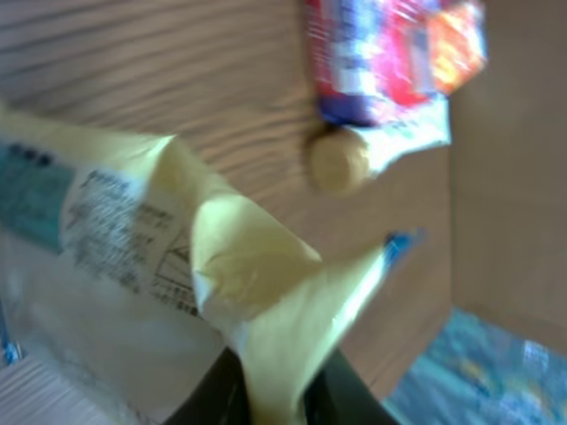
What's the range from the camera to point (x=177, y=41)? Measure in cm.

22.6 cm

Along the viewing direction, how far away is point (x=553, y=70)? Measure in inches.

14.4 in

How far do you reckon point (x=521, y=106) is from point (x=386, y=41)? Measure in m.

0.222 m

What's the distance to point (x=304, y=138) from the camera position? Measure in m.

0.311 m

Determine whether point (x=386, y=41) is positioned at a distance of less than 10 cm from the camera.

no

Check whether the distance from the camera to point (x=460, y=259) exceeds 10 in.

yes

